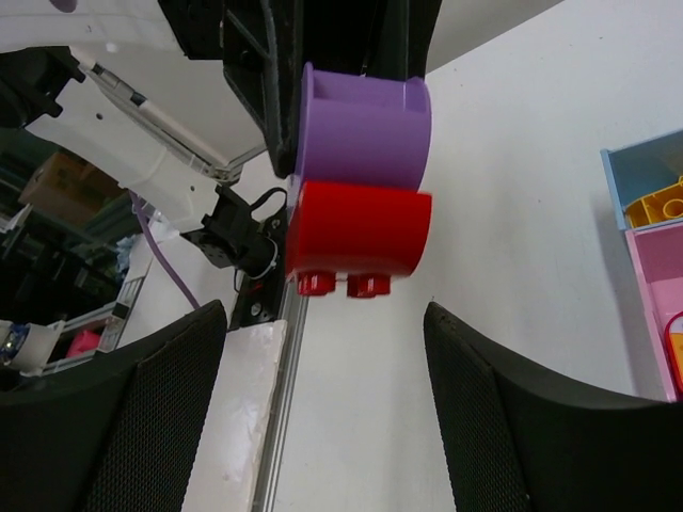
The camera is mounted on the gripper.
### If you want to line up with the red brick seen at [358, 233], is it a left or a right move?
Right.

